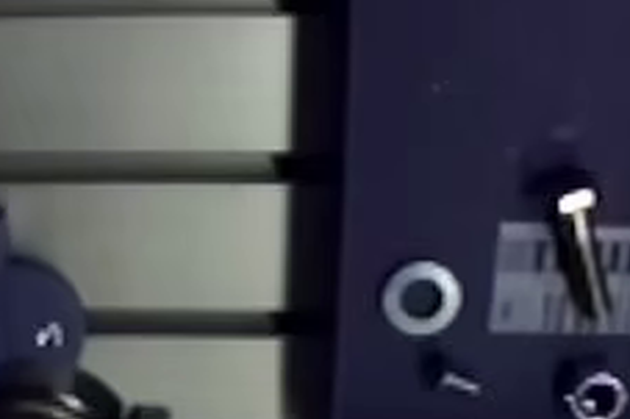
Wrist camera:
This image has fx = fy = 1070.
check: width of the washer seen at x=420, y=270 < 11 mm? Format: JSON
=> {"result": false}
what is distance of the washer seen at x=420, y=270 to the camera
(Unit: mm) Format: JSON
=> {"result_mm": 310}
